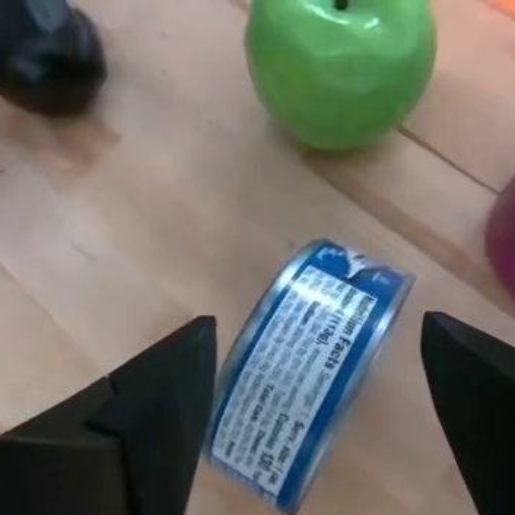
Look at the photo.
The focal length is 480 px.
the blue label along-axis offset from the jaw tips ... 6 mm
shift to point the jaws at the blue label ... 4 mm left and 13 mm down
